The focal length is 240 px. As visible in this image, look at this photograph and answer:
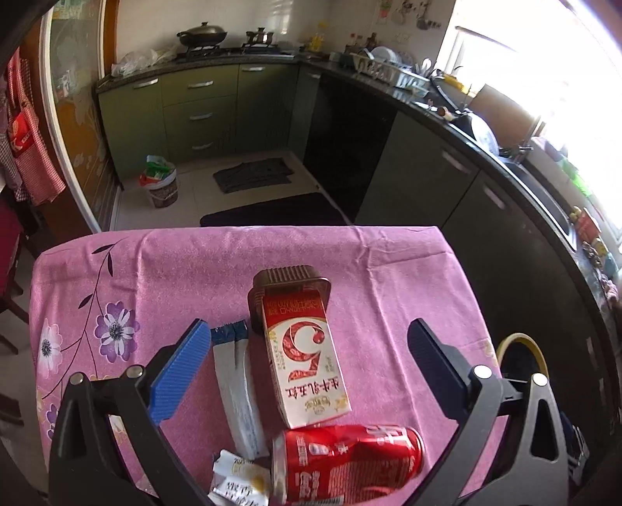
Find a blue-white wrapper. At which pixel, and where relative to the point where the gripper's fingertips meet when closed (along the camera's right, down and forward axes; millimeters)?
(239, 389), offset (-56, 75, 37)

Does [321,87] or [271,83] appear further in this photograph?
[271,83]

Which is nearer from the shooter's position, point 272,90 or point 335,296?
point 335,296

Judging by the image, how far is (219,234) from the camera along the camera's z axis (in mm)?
259

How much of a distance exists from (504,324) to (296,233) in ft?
2.615

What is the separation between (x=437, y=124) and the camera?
2.087 ft

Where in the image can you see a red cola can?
[346, 463]

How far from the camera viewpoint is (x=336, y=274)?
274mm

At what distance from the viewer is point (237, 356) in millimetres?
190

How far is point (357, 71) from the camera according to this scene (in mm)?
1114

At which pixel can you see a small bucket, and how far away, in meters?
(161,185), 1.130 meters

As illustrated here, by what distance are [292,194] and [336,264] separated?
1.277 m

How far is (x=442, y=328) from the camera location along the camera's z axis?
10.13 inches

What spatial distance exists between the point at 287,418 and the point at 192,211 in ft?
4.454

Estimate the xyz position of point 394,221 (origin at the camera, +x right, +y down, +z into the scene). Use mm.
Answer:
(378, -149, 991)

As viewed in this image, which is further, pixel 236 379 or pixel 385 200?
pixel 385 200

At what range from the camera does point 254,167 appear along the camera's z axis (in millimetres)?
1604

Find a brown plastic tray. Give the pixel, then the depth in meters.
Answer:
[290, 287], 0.201 meters

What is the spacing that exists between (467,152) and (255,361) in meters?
0.788

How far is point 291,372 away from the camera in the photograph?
171 millimetres

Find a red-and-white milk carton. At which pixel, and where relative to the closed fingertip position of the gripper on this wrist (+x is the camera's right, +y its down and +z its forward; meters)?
(307, 362), offset (0.000, 0.051, 0.048)

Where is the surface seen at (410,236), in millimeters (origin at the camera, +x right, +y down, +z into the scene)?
(142, -27, 312)

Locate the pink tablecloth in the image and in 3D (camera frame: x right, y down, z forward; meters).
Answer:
(194, 268), at (-0.121, 0.014, 0.236)
